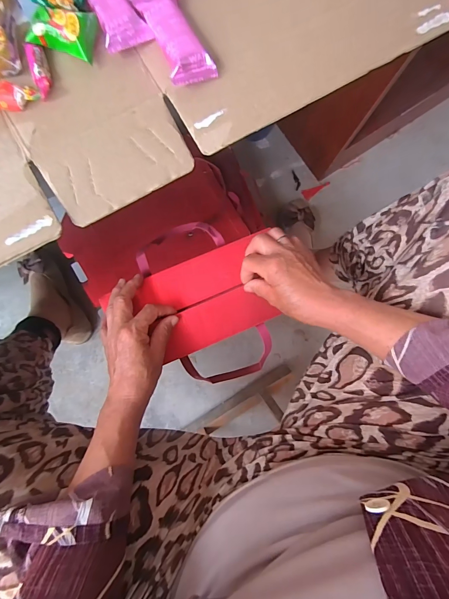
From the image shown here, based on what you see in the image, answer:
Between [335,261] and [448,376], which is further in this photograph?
[335,261]

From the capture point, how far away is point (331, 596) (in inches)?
7.09

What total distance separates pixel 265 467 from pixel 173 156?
0.35 meters

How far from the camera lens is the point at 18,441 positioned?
13.18 inches

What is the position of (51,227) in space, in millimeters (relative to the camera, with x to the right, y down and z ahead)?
(-161, -67, 297)

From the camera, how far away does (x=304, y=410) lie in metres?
0.41

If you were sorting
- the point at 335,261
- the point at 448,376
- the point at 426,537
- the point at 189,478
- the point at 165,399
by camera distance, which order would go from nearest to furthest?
the point at 426,537 → the point at 448,376 → the point at 189,478 → the point at 335,261 → the point at 165,399

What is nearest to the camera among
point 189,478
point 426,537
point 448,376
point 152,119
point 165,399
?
point 426,537

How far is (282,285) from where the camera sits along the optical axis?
367 mm

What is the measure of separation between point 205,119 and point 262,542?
0.38 meters

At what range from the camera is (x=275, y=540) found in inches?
10.09

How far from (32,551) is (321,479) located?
255mm

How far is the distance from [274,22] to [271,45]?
2.7 cm

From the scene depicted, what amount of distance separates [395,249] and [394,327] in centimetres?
14.8

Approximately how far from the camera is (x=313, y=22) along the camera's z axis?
32.6cm

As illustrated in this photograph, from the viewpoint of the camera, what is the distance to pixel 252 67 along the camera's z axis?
0.32 meters

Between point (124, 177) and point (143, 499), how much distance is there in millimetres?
341

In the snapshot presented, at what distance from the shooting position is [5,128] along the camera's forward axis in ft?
0.97

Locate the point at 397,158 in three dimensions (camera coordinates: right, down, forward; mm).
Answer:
(454, -369, 835)

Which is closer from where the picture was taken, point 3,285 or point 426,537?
point 426,537

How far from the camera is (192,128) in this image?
0.31 meters

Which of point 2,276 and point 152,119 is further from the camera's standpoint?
point 2,276

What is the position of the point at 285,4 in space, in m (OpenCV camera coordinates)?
(0.062, -0.302, 0.326)
